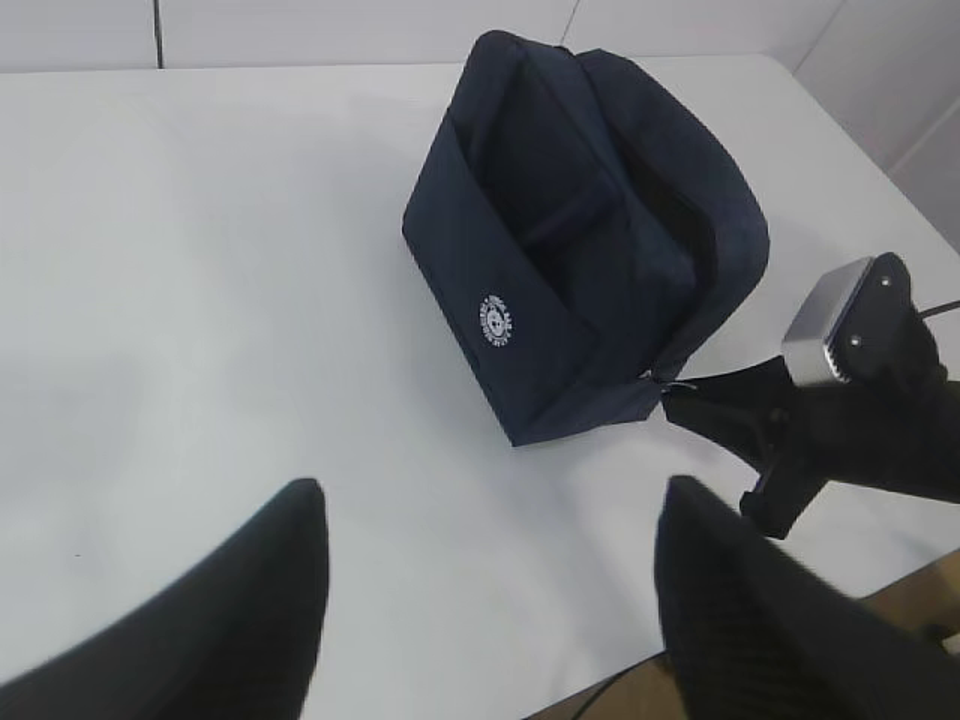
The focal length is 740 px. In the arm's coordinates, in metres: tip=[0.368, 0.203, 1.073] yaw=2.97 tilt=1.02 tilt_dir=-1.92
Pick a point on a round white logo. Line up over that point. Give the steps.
Round white logo: at (497, 318)
Where the gripper would land: below the picture
Offset right in the picture ≈ 0.081 m
Offset up in the picture ≈ 0.248 m
Picture right, in the arm's axes = (cos(yaw), sin(yaw)) = (cos(2.97), sin(2.97)) = (-0.985, 0.171)
Picture up, in the arm's axes = (-sin(yaw), cos(yaw)) = (-0.171, -0.985)
Move = offset right * picture right + offset up * picture up = 0.081 * (-0.985, 0.171) + 0.248 * (-0.171, -0.985) = (-0.122, -0.230) m
Target = tip + move = (0.368, 0.203) + (-0.122, -0.230) = (0.246, -0.027) m
Length of the move = sqrt((-0.122)^2 + (-0.230)^2) = 0.260 m
Lined up to begin with (within 0.02 m)? 0.260 >= 0.02, so no
